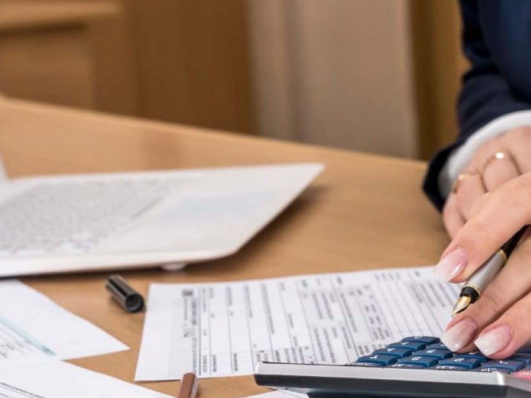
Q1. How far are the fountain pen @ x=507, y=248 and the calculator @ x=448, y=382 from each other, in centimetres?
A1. 15.6 cm.

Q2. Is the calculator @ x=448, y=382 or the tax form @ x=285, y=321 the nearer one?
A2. The calculator.

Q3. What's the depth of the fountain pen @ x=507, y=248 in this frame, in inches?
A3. 36.7 in.

